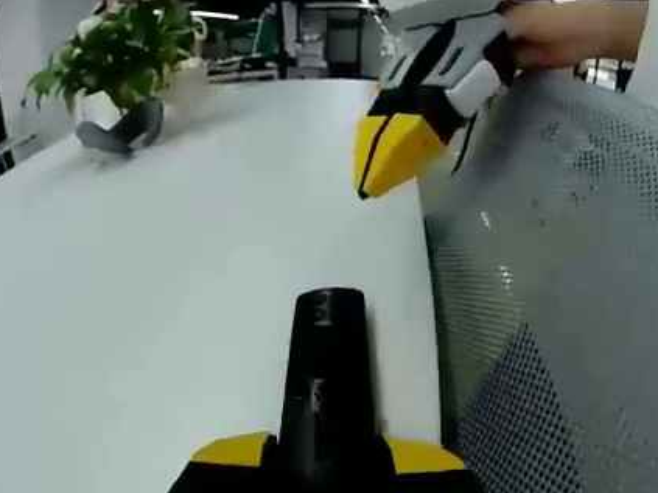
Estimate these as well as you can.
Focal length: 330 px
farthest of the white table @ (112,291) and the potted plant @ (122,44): potted plant
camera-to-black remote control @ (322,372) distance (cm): 11.7
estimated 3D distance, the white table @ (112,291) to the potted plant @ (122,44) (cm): 49.1
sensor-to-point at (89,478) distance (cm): 8.9
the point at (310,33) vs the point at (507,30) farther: point at (310,33)
